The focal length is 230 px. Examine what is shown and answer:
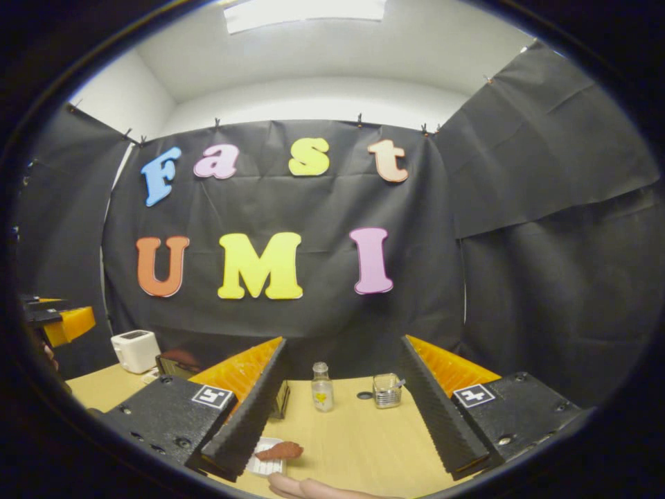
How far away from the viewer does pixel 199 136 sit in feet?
3.10

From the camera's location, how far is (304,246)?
94.1cm

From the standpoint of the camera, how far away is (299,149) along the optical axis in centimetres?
105.8

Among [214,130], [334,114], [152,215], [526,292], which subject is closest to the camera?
[526,292]

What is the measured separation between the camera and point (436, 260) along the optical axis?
97.2cm

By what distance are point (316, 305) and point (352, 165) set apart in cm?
78.2

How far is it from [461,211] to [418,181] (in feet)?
0.93

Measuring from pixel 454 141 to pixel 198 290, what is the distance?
1516 mm

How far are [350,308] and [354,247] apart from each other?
0.981ft

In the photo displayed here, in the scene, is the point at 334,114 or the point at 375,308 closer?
the point at 375,308

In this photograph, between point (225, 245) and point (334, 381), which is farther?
point (225, 245)

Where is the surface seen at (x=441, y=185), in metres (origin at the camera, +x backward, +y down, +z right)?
(-1.058, -0.398, 0.587)

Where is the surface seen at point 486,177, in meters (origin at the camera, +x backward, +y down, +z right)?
(-0.756, -0.362, 0.670)

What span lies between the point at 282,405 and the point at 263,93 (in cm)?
192.9

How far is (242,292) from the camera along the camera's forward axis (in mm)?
857

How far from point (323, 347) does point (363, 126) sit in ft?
4.51

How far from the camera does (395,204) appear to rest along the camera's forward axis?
1013mm

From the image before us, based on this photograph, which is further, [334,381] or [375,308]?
[375,308]

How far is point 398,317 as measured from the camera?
35.75 inches

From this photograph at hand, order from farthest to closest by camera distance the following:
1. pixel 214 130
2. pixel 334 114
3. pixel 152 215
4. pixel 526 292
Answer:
pixel 334 114 → pixel 214 130 → pixel 152 215 → pixel 526 292

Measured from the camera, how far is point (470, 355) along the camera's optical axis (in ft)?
2.64

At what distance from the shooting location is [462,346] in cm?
87.1

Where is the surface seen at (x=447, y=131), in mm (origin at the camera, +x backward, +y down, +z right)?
(-988, -781, 657)
